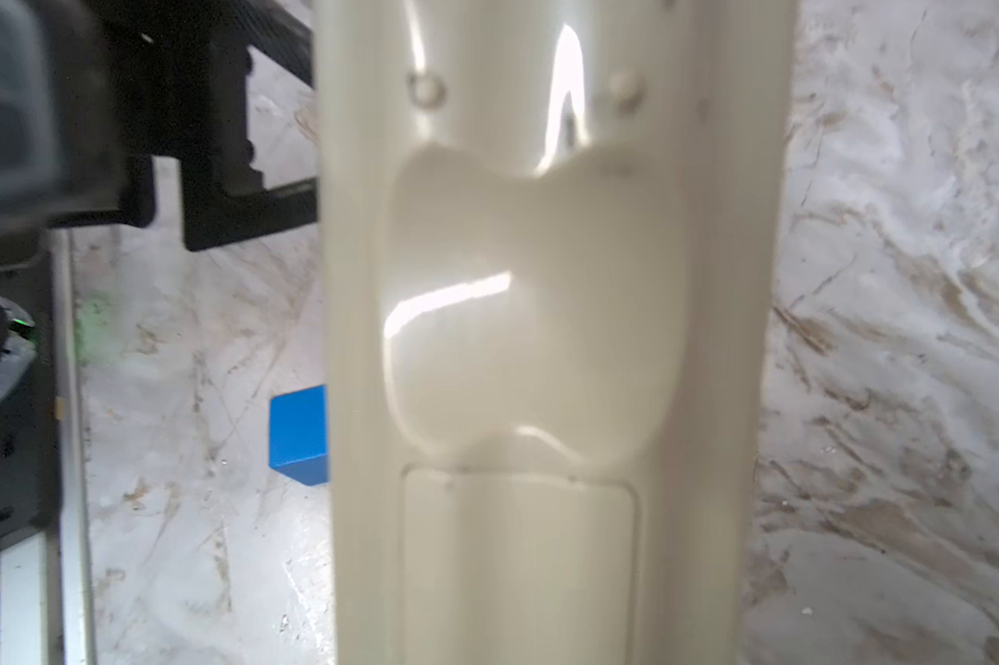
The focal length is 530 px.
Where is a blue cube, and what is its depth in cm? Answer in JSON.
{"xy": [297, 412], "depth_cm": 21.8}
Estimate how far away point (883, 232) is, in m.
0.246
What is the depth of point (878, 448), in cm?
21.0
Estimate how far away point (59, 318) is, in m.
0.297
